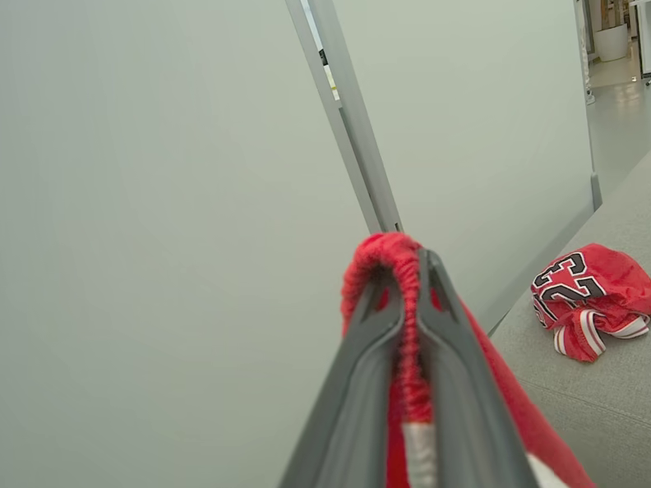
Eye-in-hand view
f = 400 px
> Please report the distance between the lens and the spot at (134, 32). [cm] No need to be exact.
52 centimetres
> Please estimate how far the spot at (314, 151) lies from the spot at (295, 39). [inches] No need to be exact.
7 inches
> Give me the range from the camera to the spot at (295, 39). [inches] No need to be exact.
26 inches
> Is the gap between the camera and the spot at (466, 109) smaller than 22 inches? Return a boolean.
false
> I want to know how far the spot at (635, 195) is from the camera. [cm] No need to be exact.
81 centimetres
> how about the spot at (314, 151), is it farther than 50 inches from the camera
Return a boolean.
false
